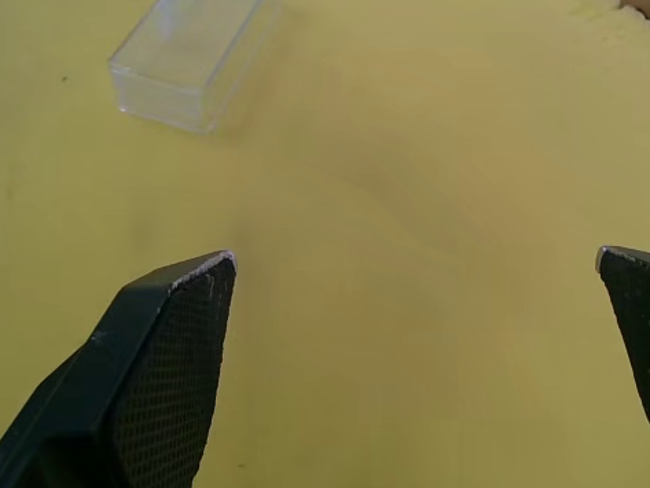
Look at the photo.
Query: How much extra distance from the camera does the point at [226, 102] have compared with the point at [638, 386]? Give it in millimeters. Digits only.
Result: 125
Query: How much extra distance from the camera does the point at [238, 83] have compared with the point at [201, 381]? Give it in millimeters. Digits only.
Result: 133
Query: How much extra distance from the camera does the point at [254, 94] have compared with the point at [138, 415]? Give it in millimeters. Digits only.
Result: 153
